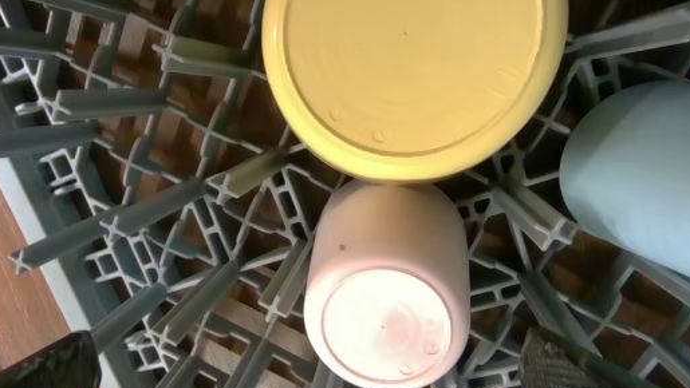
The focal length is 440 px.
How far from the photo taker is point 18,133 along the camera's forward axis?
0.641ft

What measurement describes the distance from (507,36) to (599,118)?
0.269 feet

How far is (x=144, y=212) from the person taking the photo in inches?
7.22

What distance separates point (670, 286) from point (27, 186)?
336mm

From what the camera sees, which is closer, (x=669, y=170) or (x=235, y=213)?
(x=669, y=170)

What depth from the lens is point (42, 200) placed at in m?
0.252

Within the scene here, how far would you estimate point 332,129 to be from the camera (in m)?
0.150

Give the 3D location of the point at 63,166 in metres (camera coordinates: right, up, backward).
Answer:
(-0.172, 0.017, -0.253)

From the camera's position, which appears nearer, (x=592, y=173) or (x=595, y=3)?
(x=592, y=173)

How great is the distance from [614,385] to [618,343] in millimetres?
214

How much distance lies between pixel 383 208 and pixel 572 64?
0.120 metres

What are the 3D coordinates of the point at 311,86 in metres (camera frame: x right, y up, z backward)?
(-0.012, 0.037, -0.148)

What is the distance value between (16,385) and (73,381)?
0.64 inches

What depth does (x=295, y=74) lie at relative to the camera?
147 millimetres

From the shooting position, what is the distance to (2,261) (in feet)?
0.947

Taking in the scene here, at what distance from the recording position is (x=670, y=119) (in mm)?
159

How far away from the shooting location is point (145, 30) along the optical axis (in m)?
0.240

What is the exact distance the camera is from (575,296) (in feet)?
0.810

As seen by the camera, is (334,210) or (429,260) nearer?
(429,260)

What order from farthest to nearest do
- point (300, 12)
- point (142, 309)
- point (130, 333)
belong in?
point (130, 333)
point (142, 309)
point (300, 12)

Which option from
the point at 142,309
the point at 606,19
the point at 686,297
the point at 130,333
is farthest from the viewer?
the point at 130,333

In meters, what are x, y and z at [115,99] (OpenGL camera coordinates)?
(-0.107, 0.044, -0.195)

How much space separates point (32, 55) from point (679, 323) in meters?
0.376
